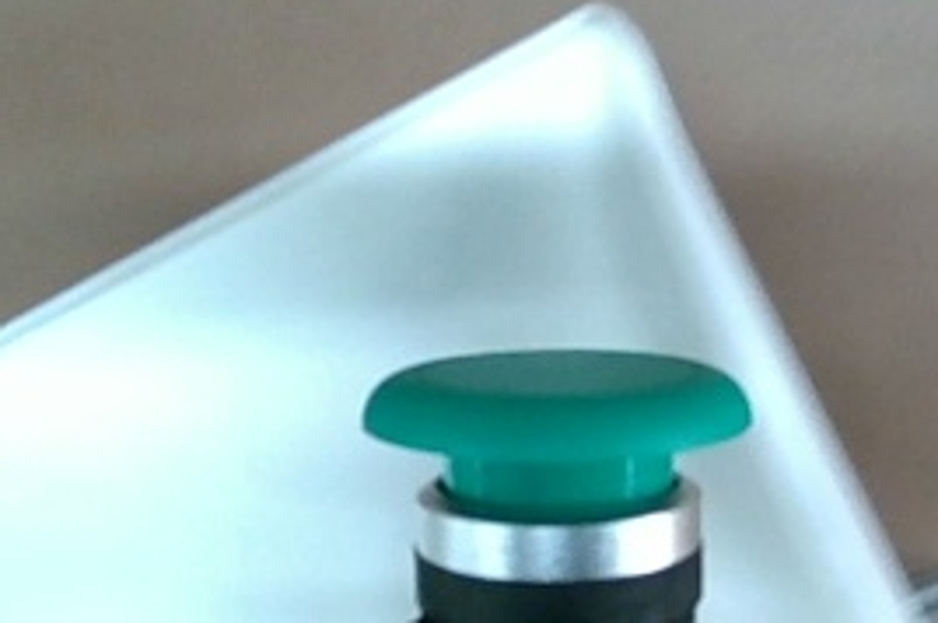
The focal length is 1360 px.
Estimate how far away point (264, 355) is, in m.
0.271
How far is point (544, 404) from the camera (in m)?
0.131
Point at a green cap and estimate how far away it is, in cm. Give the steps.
Position in the image: (554, 435)
Edge pixels: (376, 435), (733, 435)
Size in the image = 733 − 376 = 357 px
True size ≈ 3.5 cm
Distance = focal length × true size / size in the image = 1360 × 3.5 / 357 = 13.3 cm
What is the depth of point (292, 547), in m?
0.290
